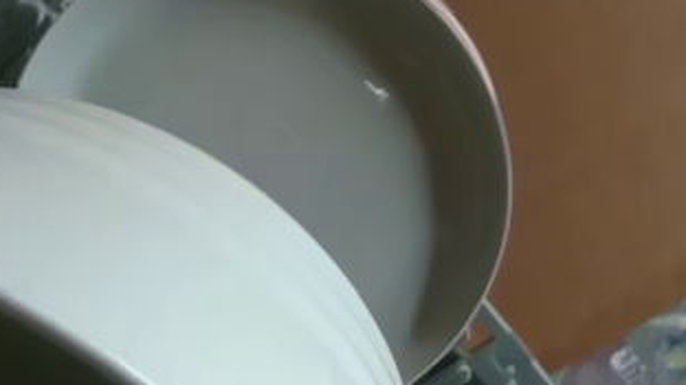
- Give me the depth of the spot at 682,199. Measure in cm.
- Approximately 75.9 cm
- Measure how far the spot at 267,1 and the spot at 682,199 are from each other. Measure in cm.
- Approximately 63.8 cm
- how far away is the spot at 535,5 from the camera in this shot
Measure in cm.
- Approximately 72.9 cm
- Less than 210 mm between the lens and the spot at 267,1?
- No
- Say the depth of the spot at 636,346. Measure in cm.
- Approximately 83.4 cm
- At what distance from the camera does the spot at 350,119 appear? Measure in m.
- Approximately 0.283 m
